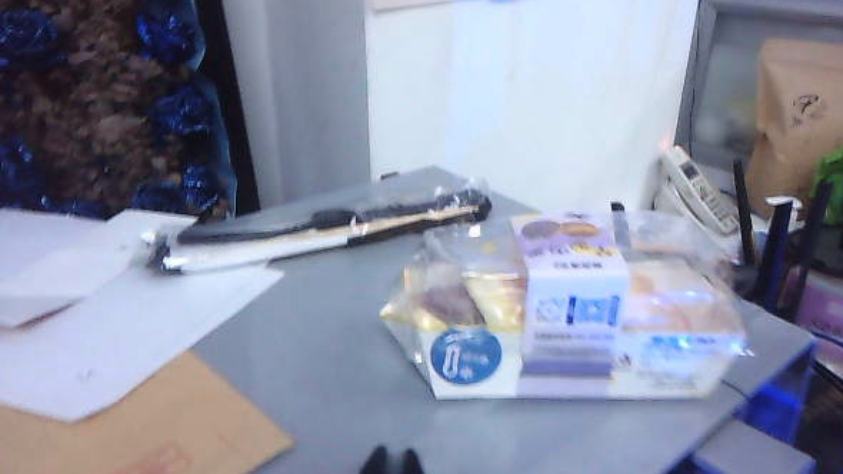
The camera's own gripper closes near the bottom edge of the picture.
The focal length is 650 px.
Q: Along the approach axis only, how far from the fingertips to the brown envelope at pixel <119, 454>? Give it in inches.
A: 4.1 inches along the approach axis.
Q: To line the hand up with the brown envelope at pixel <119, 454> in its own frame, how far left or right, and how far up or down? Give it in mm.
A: Move the gripper 120 millimetres to the left and 125 millimetres down.
